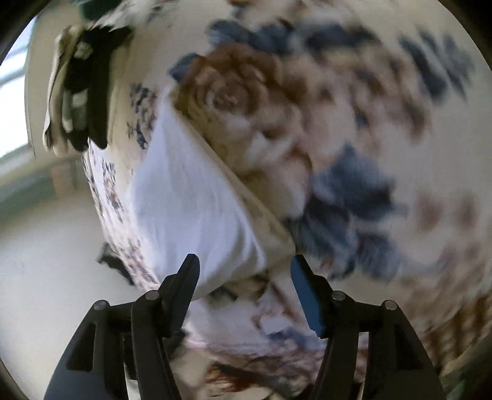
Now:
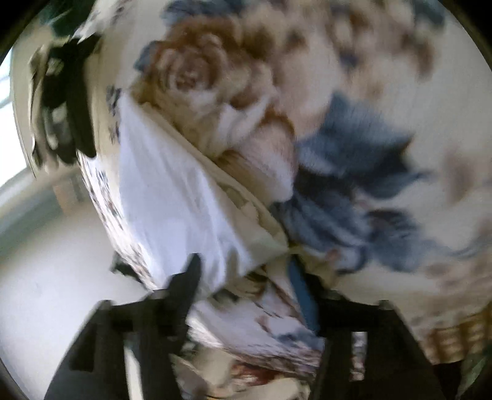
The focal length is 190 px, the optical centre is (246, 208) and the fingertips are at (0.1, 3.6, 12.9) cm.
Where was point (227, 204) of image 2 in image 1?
[246, 214]
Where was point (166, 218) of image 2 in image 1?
[183, 218]
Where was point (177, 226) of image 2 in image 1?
[193, 227]
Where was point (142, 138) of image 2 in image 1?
[180, 145]
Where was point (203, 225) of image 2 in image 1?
[220, 229]
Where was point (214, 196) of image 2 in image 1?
[236, 205]
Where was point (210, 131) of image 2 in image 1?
[241, 152]
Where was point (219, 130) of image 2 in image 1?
[249, 153]
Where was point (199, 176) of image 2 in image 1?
[223, 187]
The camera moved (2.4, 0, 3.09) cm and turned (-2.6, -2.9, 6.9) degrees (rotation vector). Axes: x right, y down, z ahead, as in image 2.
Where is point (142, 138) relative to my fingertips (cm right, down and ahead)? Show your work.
Same point in image 1: (180, 145)
Lens distortion: too large to triangulate
Depth by eye ≈ 15.0 cm
Right of the camera ≈ -9.8 cm
Down from the camera ≈ -6.7 cm
Offset = (right, down, depth) - fingertips = (-9.8, -6.7, 15.0) - (0.1, 3.6, 12.9) = (-9.9, -10.3, 2.1) cm
Would closing now pinch that exact spot? no
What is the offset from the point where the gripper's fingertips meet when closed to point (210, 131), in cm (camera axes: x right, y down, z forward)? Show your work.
Same point in image 1: (241, 152)
Lens distortion: small
Without the rotation = (241, 152) rotated by (2.6, 2.9, -6.9) degrees = (243, 143)
Parallax in x = 243 - 210 = 33 px
Pixels from centre = 243 - 246 = -3 px
Depth = (focal length × move right - pixels from centre × move ahead) / parallax = (190 × 2.4 - (-3) × 3.09) / 33 = (456 - (-9.27)) / 33 = 465.27 / 33 = 14.1 cm
Right of the camera ≈ -2.9 cm
Down from the camera ≈ -6.2 cm
Offset = (right, down, depth) - fingertips = (-2.9, -6.2, 14.1) - (0.1, 3.6, 12.9) = (-3.0, -9.8, 1.2) cm
Would closing now pinch that exact spot? no
